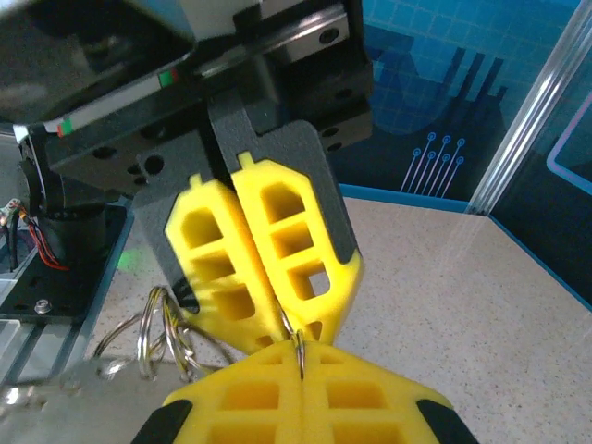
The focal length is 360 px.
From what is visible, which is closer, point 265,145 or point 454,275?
point 265,145

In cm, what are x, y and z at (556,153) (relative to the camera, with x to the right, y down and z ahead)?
(51.3, -14.4, 71.0)

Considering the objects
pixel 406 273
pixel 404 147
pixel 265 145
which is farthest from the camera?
pixel 404 147

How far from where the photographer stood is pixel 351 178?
0.788m

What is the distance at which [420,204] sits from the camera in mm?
814

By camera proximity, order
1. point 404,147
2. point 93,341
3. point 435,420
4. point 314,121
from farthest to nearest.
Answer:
point 404,147
point 93,341
point 314,121
point 435,420

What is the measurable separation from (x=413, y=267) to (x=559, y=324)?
0.224 metres

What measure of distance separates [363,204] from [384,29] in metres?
0.315

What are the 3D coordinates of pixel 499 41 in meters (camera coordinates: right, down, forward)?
(0.379, -0.346, 0.671)

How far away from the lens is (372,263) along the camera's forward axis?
54.4cm

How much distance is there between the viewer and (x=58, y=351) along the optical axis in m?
0.313

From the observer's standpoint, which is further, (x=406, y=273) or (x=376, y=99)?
(x=376, y=99)

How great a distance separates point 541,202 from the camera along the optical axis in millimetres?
731

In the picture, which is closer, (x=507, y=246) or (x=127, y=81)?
(x=127, y=81)

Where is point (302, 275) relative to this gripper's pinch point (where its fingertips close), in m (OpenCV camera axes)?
(0.000, -0.020, 0.014)

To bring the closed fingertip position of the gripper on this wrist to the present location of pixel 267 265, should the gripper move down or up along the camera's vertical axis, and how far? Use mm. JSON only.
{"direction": "up", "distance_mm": 23}

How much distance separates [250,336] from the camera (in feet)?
0.344

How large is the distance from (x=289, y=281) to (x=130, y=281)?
35.2 centimetres

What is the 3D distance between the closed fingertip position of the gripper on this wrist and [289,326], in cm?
1.2

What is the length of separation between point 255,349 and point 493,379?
40.4cm

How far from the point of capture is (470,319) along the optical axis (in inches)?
19.10

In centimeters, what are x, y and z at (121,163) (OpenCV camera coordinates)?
(-5.5, -2.0, 11.3)

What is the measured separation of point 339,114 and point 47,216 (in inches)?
13.05

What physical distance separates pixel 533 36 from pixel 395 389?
83.8cm

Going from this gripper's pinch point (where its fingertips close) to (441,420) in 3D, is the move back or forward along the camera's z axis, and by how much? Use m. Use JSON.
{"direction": "back", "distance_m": 0.036}

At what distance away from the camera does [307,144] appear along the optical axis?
95 mm

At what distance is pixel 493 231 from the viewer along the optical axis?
747 millimetres
